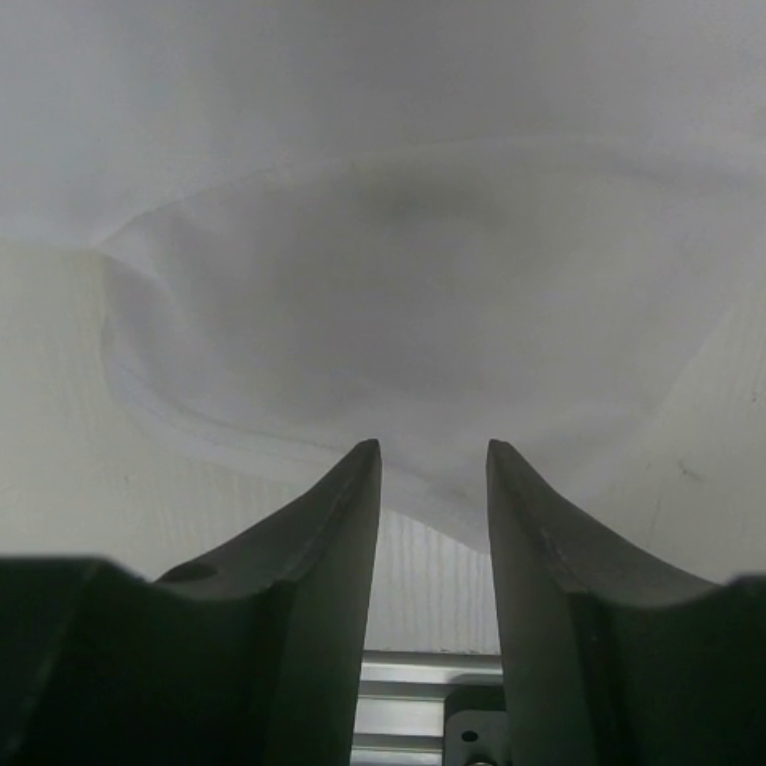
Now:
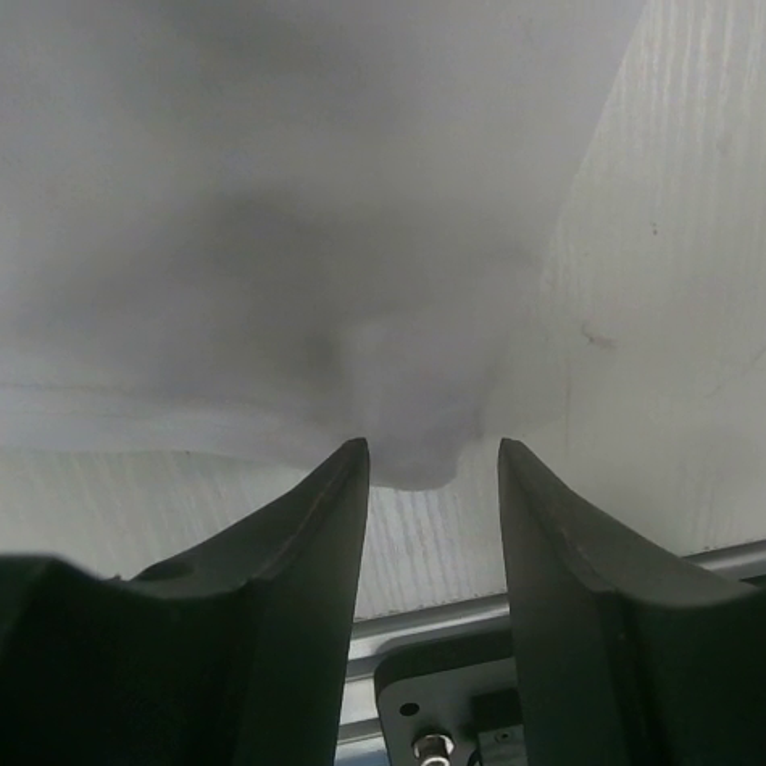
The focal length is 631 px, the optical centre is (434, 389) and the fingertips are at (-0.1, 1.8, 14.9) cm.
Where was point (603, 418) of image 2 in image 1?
[682, 535]
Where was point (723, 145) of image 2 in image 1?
out of view
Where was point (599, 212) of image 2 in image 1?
[710, 379]
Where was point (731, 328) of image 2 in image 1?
out of view
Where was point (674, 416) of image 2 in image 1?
[744, 545]
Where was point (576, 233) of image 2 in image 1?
[689, 391]
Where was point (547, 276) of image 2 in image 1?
[658, 420]
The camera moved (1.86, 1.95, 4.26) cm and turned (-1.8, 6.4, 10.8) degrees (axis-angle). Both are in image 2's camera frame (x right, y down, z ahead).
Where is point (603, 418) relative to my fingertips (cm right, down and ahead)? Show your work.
Same point in image 1: (682, 535)
Lens distortion: small
With the camera's turn undone = (682, 535) rotated by (1.8, -6.4, -10.8) degrees = (623, 469)
Parallax in y = 469 − 418 = 51 px
Pixels from centre = 469 − 389 = 80 px
Depth = (focal length × move down − pixels from centre × move ahead) / parallax = (631 × 1.95 − 80 × 4.26) / 51 = (1230.45 − 340.8) / 51 = 889.65 / 51 = 17.4 cm
Right of the camera = (x − centre x) × depth / focal length = (603 − 434) × 17.4 / 631 = 4.7 cm
Down from the camera = (y − centre y) × depth / focal length = (418 − 389) × 17.4 / 631 = 0.8 cm
Offset = (right, down, depth) − fingertips = (4.7, 0.8, 17.4) − (-0.1, 1.8, 14.9) = (4.8, -1.0, 2.5) cm
Is that point where the fingertips would close? no
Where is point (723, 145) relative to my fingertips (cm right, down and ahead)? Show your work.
Same point in image 1: out of view, so can't triangulate
Depth ≈ 14.4 cm
Right of the camera = (x − centre x) × depth / focal length = (723 − 434) × 14.4 / 631 = 6.6 cm
Down from the camera = (y − centre y) × depth / focal length = (145 − 389) × 14.4 / 631 = -5.6 cm
Offset = (right, down, depth) − fingertips = (6.6, -5.6, 14.4) − (-0.1, 1.8, 14.9) = (6.7, -7.4, -0.5) cm
Is that point where the fingertips would close? no
